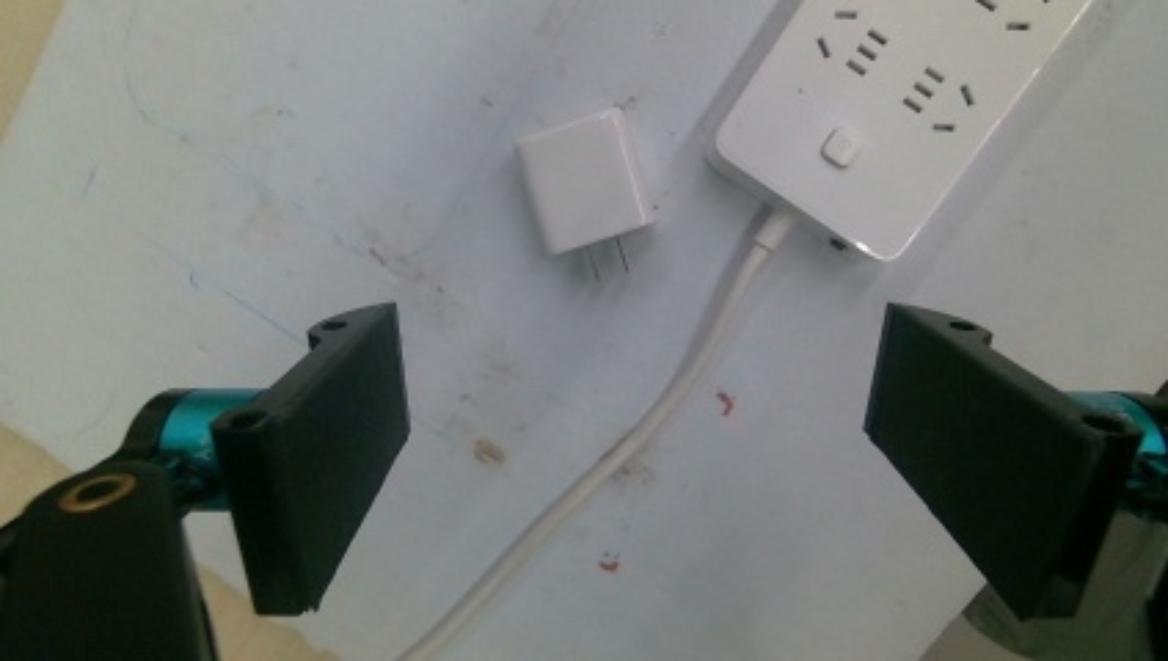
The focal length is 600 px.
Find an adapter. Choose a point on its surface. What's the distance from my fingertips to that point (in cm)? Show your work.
Where the fingertips would meet: pixel (635, 370), depth ≈ 11.4 cm
Adapter: pixel (585, 180), depth ≈ 23.9 cm
Forward = object depth - fingertip depth = 23.9 - 11.4 = 12.5 cm
Right of the fingertips ≈ -0.9 cm
Down from the fingertips ≈ -6.8 cm
Total distance = √(forward² + right² + down²) = √(12.5² + (-0.9)² + (-6.8)²) = 14.3 cm
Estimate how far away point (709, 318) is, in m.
0.264
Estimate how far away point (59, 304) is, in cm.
29.3
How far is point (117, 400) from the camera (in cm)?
29.7
